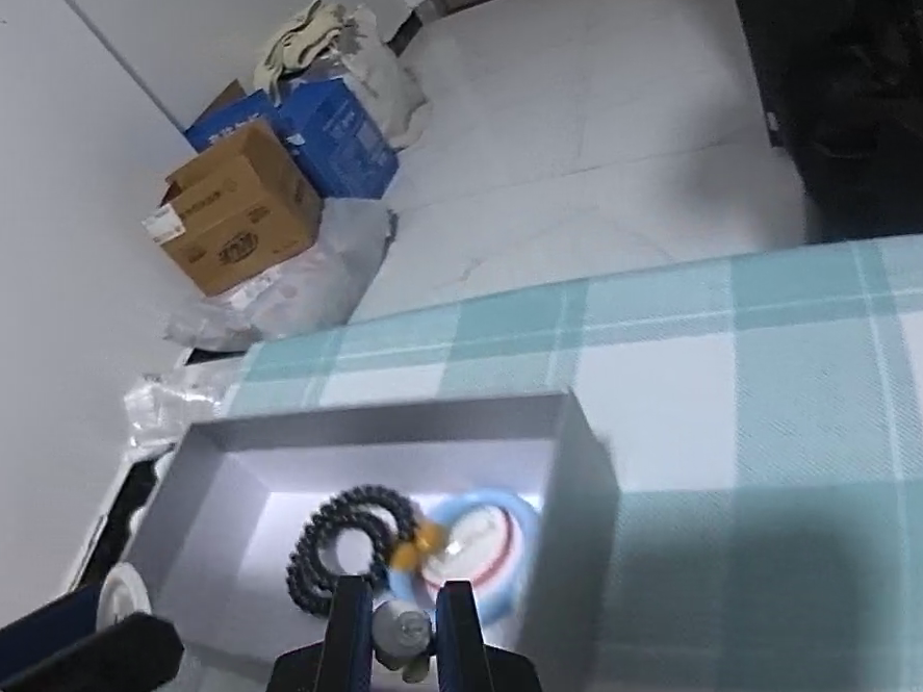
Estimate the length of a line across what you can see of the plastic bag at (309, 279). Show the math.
Real size ≈ 43.0 cm
Edge pixels: (213, 350), (392, 219)
Size in the image = √((392 - 213)² + (350 - 219)²) = 222 px
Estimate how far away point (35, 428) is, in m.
0.975
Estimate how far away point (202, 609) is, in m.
0.280
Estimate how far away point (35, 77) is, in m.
0.929
